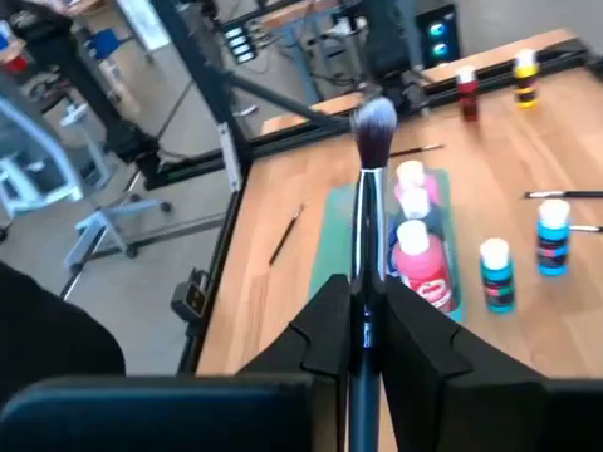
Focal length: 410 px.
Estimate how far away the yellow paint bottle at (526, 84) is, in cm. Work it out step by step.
Physical size ~ 10.0 cm
Edge pixels: (526, 49), (526, 107)
Size in pixels = 107 - 49 = 58 px
Depth = focal length * physical size / size in pixels = 410 * 10.0 / 58 = 70.7 cm
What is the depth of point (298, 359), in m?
0.06
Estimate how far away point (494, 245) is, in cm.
42.8
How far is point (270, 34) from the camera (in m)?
2.01
